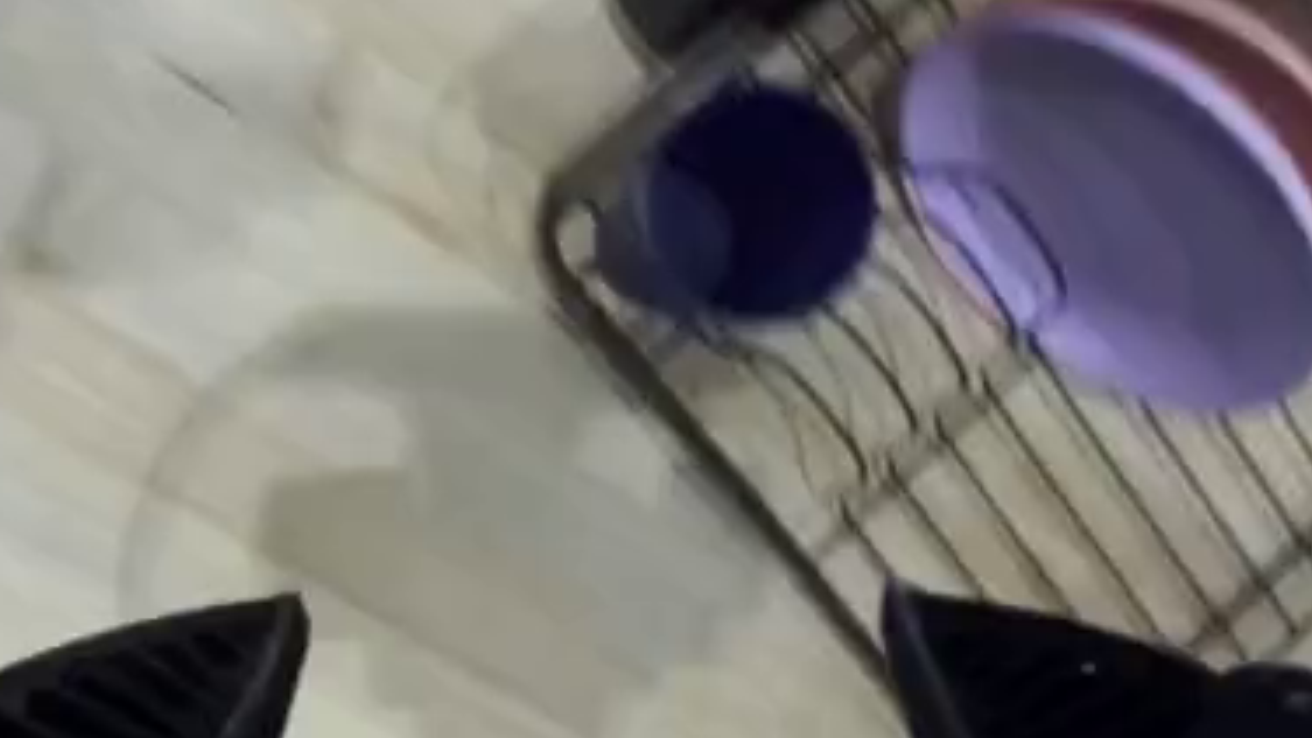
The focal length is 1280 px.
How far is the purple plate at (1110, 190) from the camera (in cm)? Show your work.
Physical size ≈ 16.4 cm
Edge pixels: (952, 37), (1298, 383)
Size in pixels = √((1298 − 952)² + (383 − 37)²) = 489 px
Distance from the camera = focal length × physical size ÷ size in pixels = 1280 × 16.4 ÷ 489 = 42.9 cm
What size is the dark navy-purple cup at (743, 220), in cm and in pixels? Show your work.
Physical size ≈ 7.7 cm
Edge pixels: (675, 314), (824, 111)
Size in pixels = √((824 − 675)² + (314 − 111)²) = 252 px
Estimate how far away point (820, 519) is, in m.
0.535
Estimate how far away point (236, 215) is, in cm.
46.9
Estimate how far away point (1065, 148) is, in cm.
46.1
